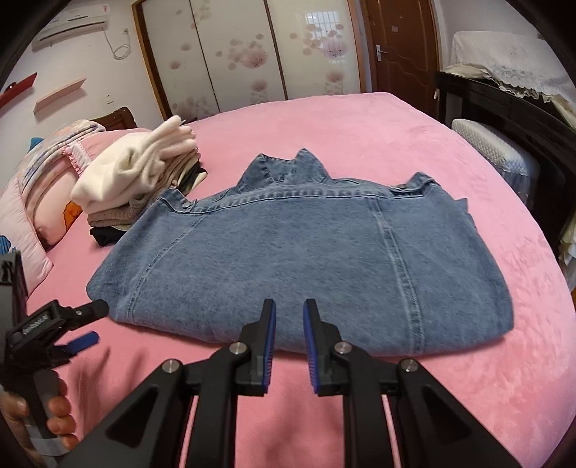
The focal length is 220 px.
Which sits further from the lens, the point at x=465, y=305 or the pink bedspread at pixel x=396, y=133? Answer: Farther: the pink bedspread at pixel x=396, y=133
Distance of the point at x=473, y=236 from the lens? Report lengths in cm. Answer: The point at x=473, y=236 sits about 20cm away.
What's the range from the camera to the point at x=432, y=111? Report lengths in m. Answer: The depth is 1.94m.
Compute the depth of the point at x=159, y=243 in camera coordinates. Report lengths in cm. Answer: About 31cm.
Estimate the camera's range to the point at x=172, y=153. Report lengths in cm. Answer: About 43cm.
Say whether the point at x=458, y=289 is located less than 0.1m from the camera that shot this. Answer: no
